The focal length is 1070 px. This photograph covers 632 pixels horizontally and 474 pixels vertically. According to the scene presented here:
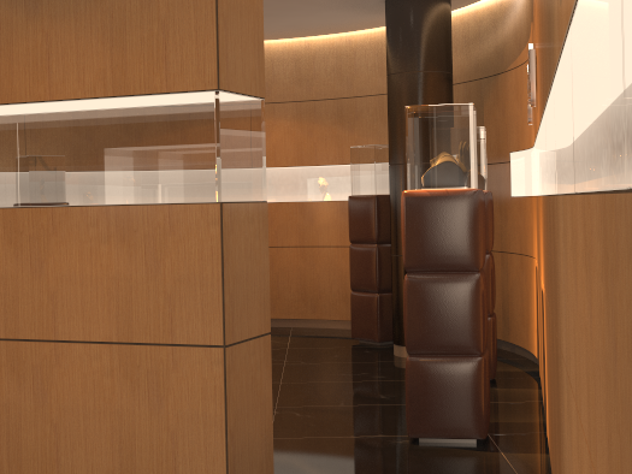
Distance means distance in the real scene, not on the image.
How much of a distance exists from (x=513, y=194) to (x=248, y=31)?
237 inches

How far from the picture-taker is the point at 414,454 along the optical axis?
610 cm

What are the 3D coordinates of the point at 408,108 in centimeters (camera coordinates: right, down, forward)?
(55, -76, 631)

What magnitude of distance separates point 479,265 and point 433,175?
1.94 feet

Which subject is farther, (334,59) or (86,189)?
(334,59)

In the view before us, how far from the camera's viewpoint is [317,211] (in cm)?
1214

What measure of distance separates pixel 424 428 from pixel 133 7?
11.1ft

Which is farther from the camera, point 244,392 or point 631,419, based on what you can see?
point 244,392

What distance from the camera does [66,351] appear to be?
407cm

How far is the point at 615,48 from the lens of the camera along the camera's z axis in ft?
4.62

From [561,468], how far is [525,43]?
5.88 metres

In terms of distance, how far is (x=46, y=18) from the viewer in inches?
160

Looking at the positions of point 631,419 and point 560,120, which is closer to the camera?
point 631,419

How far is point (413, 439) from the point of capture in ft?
21.2

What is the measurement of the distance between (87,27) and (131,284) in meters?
0.98

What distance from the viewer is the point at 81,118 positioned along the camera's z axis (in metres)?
4.02

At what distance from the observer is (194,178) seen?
3852mm

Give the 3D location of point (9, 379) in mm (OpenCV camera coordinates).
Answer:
(-1197, 555, 4176)

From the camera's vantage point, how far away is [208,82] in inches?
150

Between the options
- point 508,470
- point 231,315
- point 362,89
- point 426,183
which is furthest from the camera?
point 362,89

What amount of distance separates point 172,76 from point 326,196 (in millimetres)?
8241

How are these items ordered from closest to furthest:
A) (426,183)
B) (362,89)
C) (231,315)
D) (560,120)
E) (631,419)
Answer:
(631,419), (560,120), (231,315), (426,183), (362,89)

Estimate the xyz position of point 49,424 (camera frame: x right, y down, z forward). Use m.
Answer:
(-1.02, 0.72, 4.11)
